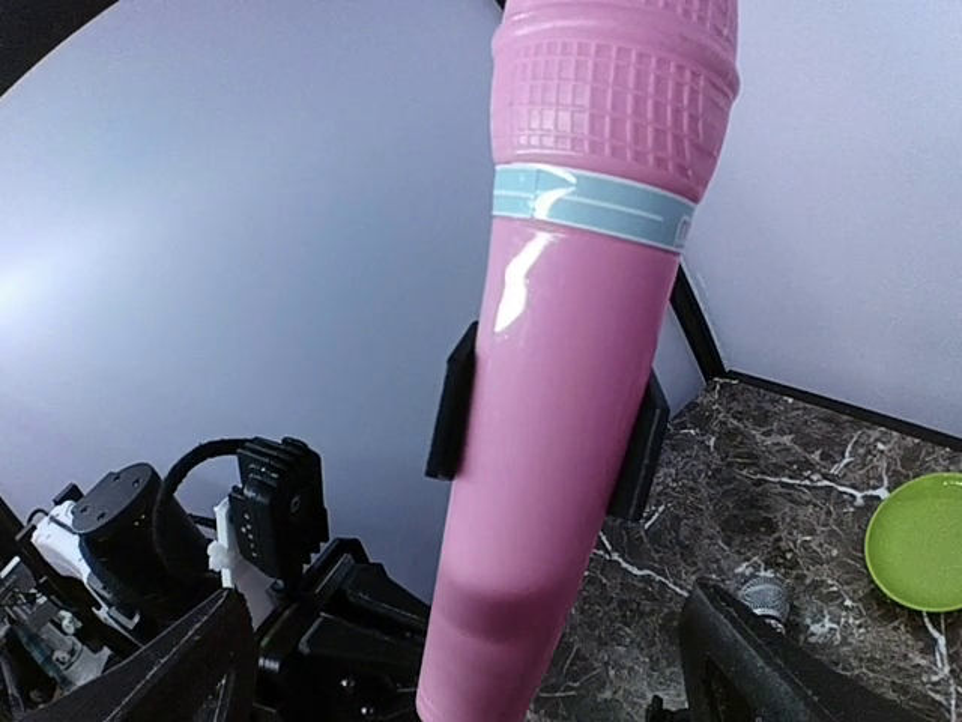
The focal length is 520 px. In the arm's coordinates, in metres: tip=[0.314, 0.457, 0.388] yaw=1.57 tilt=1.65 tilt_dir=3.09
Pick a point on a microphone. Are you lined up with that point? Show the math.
Microphone: pixel (612, 97)
Going straight down, the gripper lands at: (493, 650)
Gap right in the picture ≈ 0.066 m
Gap up in the picture ≈ 0.006 m
Picture right, in the arm's axes = (cos(yaw), sin(yaw)) = (cos(1.57), sin(1.57)) = (0.001, 1.000)
Picture up, in the arm's axes = (-sin(yaw), cos(yaw)) = (-1.000, 0.001)
Move = gap right × picture right + gap up × picture up = 0.066 × (0.001, 1.000) + 0.006 × (-1.000, 0.001) = (-0.006, 0.066) m
Goal = tip + move = (0.314, 0.457) + (-0.006, 0.066) = (0.308, 0.523) m
Length of the move = √((-0.006)² + 0.066²) = 0.066 m
Lined up (within 0.02 m)? 0.066 ≥ 0.02, so no
